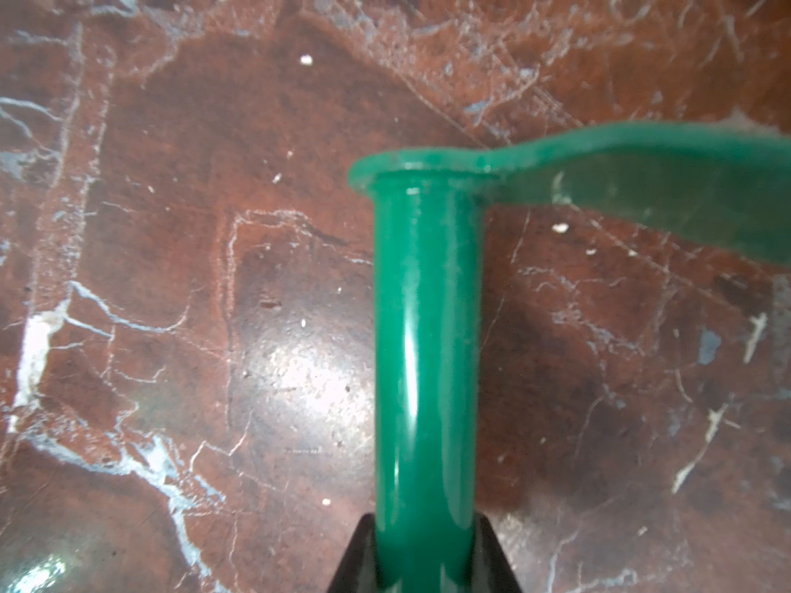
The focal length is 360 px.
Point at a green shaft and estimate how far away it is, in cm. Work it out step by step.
Pixel: (405, 511)
Endpoints: (376, 408), (476, 406)
Apparent size = sqrt((476 - 376)^2 + (408 - 406)^2) = 100 px
Real size ≈ 2.1 cm
Distance = focal length * real size / apparent size = 360 * 2.1 / 100 = 7.6 cm
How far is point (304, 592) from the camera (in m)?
0.125
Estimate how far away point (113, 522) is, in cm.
13.2
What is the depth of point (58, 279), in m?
0.123
